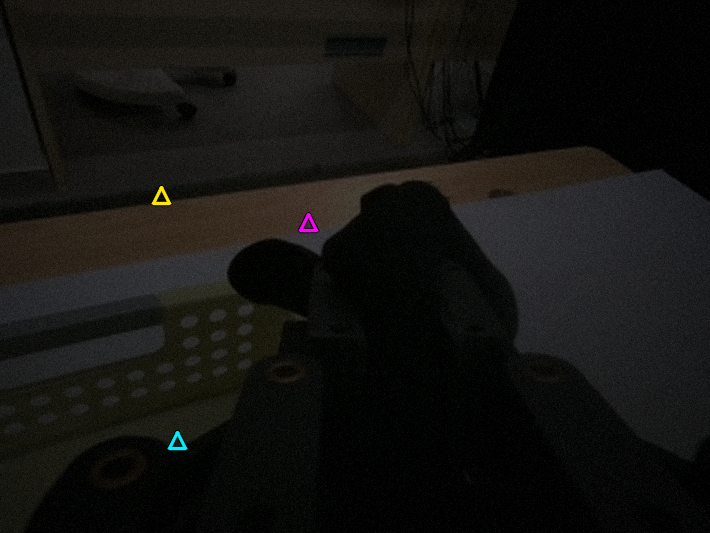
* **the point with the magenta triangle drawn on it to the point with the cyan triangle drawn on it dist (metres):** 0.250
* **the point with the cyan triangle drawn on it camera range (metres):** 0.267
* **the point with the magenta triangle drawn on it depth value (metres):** 0.466
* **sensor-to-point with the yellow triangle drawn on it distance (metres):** 1.359
